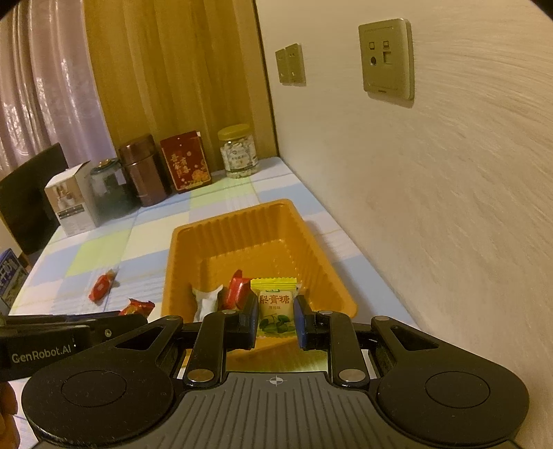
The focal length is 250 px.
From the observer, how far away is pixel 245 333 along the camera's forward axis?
9.0 cm

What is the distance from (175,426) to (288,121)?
2.203 feet

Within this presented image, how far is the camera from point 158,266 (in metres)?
0.47

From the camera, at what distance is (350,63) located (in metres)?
0.27

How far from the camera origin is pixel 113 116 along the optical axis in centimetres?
60.1

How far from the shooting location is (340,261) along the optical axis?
15.93 inches

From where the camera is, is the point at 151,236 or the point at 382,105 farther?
the point at 151,236

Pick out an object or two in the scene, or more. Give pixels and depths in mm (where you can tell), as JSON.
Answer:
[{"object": "red box", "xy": [186, 162], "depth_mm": 665}, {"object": "glass jar", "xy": [109, 188]}, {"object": "white box", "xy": [71, 198], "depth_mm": 574}, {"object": "yellow-lidded jar", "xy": [238, 152], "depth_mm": 678}, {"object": "brown canister", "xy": [143, 169], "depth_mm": 635}, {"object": "yellow candy", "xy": [274, 307], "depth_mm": 137}]

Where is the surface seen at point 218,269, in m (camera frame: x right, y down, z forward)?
(-0.096, 0.051, 0.430)

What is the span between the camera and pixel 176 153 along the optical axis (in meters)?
0.64

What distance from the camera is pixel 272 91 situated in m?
0.68

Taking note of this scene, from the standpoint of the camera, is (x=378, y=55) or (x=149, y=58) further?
(x=149, y=58)

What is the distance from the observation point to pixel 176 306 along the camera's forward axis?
304 mm

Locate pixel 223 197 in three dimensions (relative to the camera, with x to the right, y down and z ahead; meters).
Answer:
(-0.133, -0.109, 0.650)

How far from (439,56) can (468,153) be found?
85mm

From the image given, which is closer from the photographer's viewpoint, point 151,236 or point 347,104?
point 347,104

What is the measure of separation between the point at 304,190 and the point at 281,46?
14.16 inches

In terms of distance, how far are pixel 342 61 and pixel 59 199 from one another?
2.600ft
